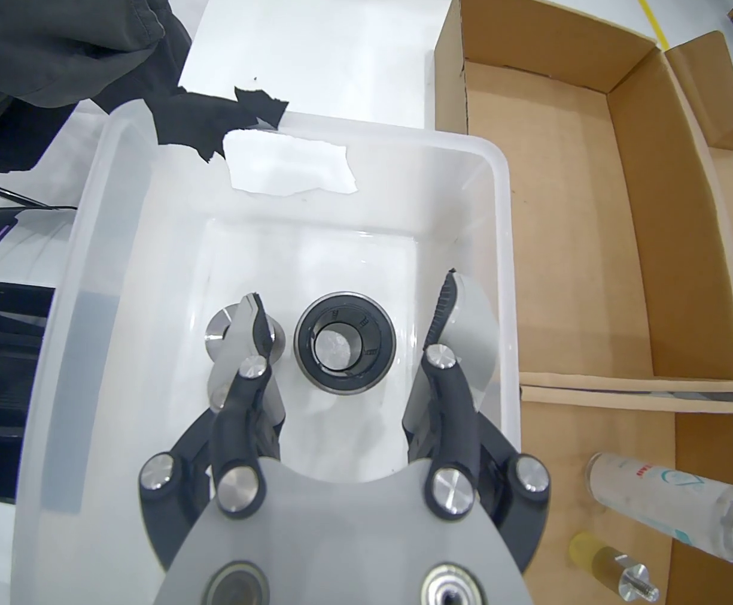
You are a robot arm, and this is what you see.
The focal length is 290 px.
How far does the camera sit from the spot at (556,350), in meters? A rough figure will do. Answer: 0.23
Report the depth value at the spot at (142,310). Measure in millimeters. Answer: 197
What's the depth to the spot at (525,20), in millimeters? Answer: 236
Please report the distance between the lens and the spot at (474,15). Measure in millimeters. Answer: 237
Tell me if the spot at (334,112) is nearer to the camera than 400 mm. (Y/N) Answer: Y
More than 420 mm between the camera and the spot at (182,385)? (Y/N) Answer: N
